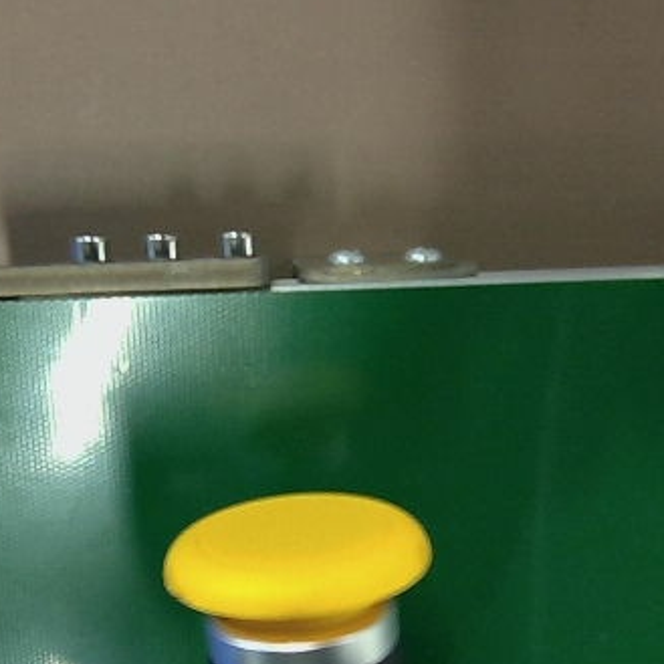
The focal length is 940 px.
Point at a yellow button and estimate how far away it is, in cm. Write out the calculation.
Pixel: (297, 560)
Endpoints: (166, 560), (430, 560)
Size in pixels = 430 − 166 = 264 px
True size ≈ 4.1 cm
Distance from the camera = focal length × true size ÷ size in pixels = 940 × 4.1 ÷ 264 = 14.6 cm
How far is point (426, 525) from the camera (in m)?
0.188
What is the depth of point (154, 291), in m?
0.176
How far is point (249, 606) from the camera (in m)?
0.133
